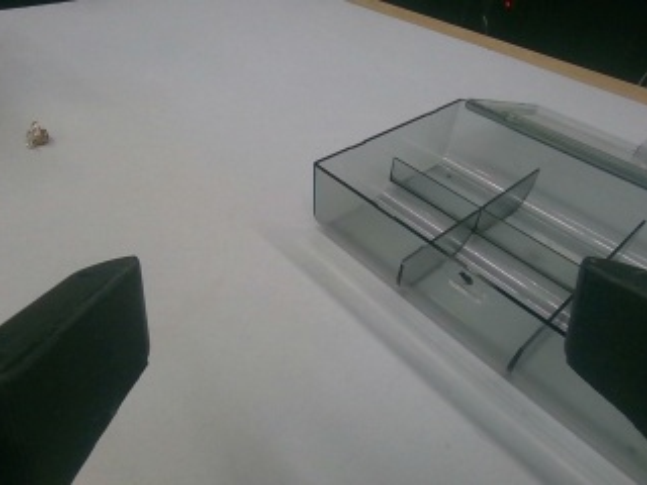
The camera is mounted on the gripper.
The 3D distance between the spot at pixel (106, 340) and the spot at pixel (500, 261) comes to 20 cm.
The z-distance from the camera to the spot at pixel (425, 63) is 44 cm.
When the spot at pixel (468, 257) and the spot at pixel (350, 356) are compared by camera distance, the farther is the spot at pixel (468, 257).
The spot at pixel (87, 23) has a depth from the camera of 47 cm.
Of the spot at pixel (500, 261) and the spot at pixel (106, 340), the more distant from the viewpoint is the spot at pixel (500, 261).
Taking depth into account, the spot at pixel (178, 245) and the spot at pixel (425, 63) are 32 cm apart.
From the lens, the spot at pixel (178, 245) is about 23 cm away.
